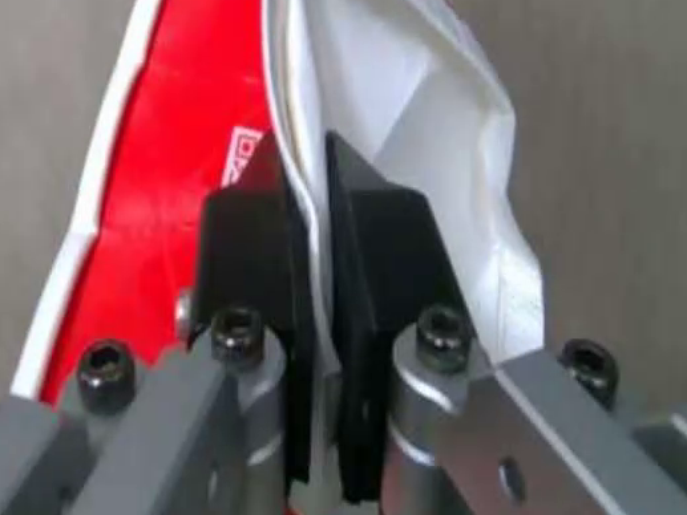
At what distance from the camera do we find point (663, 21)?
260mm

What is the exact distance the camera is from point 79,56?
0.844 feet

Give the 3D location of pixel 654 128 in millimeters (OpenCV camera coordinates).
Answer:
(109, -35, 246)

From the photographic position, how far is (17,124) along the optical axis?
24.7cm

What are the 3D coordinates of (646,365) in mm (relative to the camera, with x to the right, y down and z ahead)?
(93, 25, 221)

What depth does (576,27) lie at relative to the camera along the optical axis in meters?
0.260

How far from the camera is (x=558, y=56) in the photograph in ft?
0.842

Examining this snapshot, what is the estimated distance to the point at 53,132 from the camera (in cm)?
24.6

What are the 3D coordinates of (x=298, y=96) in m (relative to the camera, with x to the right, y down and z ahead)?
(-0.010, -0.026, 0.140)

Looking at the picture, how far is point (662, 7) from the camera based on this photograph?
0.861 ft

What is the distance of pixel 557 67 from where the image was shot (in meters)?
0.255

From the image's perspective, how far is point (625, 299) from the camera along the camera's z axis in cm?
22.7
